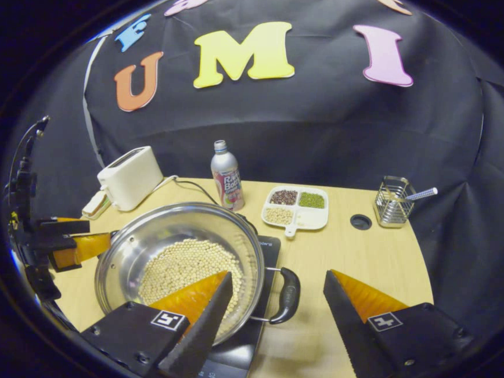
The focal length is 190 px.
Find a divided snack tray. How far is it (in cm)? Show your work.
Pixel: (308, 217)
Edge pixels: (262, 209), (327, 215)
Span in pixels = √((327 − 262)² + (215 − 209)²) = 65 px
True span ≈ 16.1 cm
Distance = focal length × true span / span in pixels = 190 × 16.1 / 65 = 47.1 cm
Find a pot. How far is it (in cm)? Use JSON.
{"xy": [187, 220], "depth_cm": 28.6}
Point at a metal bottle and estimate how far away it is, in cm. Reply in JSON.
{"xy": [226, 173], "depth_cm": 40.9}
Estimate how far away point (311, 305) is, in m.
0.263
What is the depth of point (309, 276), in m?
0.312
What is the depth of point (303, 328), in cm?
22.7
